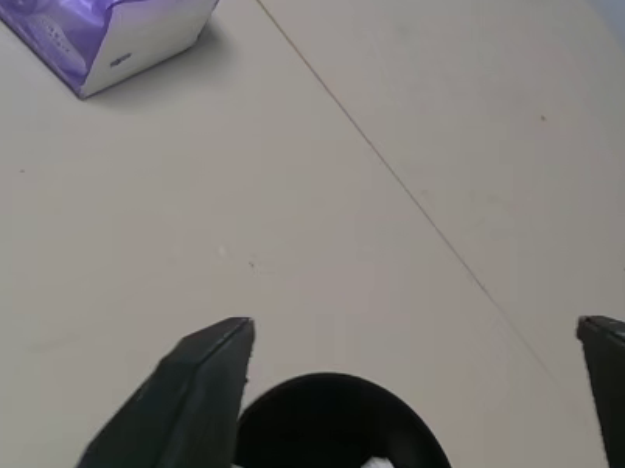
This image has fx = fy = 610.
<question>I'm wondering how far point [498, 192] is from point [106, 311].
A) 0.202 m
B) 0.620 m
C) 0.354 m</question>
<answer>C</answer>
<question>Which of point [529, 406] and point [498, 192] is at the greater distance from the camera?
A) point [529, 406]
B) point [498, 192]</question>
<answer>B</answer>
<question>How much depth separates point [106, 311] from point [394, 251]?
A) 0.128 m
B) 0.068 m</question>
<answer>A</answer>
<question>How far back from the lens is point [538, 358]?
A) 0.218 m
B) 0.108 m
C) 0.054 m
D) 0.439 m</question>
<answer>D</answer>
